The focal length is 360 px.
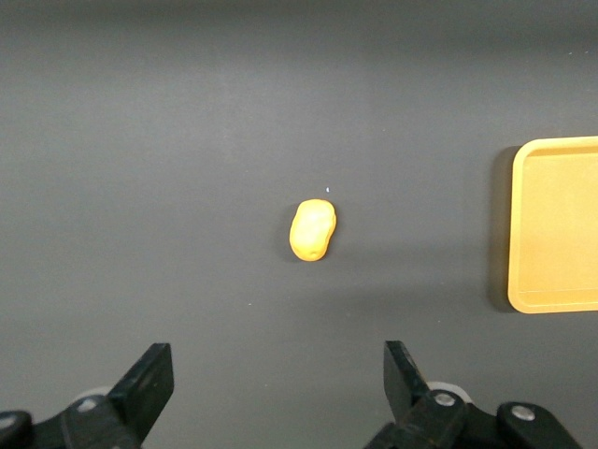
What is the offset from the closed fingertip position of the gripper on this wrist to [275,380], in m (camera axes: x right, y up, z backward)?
(-0.034, -0.189, -0.434)

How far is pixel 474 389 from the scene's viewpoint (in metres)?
0.602

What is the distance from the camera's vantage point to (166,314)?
579mm

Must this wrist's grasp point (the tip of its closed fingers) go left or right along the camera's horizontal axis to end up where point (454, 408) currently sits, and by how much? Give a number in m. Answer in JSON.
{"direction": "right", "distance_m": 0.053}

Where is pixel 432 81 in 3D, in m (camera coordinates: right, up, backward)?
(0.190, 0.213, -0.524)

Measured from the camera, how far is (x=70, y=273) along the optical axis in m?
0.567

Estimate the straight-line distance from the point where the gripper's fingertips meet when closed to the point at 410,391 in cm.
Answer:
6.8

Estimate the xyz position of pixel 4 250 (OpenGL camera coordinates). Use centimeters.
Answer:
(-46.5, -3.4, -56.1)

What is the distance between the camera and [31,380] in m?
0.597

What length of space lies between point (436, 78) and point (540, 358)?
18.99 inches

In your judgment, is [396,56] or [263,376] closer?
[396,56]

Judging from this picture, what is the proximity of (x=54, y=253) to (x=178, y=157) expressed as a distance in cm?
25.0

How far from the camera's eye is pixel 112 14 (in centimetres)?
50.8

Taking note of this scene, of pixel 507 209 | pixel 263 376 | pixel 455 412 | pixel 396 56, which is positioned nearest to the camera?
pixel 455 412

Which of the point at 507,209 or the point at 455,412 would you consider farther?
the point at 507,209

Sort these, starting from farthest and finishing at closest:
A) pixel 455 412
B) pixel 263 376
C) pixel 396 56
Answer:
pixel 263 376, pixel 396 56, pixel 455 412

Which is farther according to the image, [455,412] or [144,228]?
[144,228]

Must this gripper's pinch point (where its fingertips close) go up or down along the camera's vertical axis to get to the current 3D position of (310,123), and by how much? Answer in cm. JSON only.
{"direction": "up", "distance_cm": 21.7}

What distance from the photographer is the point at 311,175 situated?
1.791 ft

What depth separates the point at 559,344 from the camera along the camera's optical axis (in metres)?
0.590

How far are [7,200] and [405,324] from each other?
0.649 meters

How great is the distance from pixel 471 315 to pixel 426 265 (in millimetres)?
115

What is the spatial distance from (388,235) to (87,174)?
1.532 feet

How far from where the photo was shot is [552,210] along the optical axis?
0.551 metres

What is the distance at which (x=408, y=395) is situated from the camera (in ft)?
0.379

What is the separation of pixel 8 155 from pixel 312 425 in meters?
0.640

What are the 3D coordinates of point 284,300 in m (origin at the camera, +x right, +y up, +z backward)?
(-0.028, -0.115, -0.577)
